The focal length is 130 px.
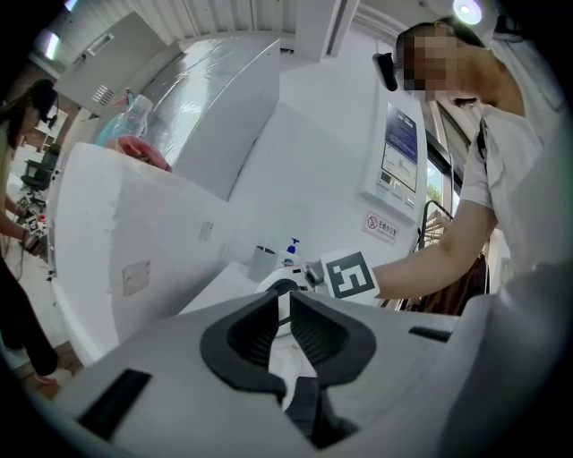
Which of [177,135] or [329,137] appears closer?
[177,135]

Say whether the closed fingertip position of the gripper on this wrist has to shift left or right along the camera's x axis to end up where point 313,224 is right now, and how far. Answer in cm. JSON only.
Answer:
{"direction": "right", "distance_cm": 13.3}

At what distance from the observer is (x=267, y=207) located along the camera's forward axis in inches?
24.46

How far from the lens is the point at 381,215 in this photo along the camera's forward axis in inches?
26.06

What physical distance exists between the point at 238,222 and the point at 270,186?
0.23 m

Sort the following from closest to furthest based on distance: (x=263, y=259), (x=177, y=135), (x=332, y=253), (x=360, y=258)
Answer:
(x=360, y=258) → (x=332, y=253) → (x=177, y=135) → (x=263, y=259)

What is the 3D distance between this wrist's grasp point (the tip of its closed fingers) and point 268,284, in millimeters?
123

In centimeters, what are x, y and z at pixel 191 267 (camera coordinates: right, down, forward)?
(-24.9, 10.7, 31.3)

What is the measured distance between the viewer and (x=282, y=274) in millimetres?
224

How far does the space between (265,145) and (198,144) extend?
416 millimetres

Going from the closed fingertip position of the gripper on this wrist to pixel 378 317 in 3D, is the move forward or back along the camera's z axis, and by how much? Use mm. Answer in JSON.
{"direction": "back", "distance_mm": 51}

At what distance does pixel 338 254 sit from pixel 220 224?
0.40 m

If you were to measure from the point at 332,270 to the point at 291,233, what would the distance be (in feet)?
1.50

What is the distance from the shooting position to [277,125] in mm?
627

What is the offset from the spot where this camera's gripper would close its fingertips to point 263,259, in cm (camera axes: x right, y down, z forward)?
(-8.1, 6.4, 36.0)

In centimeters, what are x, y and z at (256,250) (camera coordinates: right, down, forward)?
(-10.0, 8.6, 47.6)

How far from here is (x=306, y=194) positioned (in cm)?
63.5

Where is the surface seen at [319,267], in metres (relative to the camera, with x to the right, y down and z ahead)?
(0.050, 0.058, 0.188)

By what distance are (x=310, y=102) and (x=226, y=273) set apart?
1.01m

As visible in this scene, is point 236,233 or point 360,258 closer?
point 360,258

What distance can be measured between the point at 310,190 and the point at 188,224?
532 mm

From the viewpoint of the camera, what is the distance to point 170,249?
221 mm

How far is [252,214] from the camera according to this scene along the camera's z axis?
0.62 metres

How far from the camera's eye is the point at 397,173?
0.63 meters

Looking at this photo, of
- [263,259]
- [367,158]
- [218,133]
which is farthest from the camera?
[367,158]

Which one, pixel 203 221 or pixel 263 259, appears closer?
pixel 203 221

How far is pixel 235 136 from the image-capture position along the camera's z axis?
1.400 ft
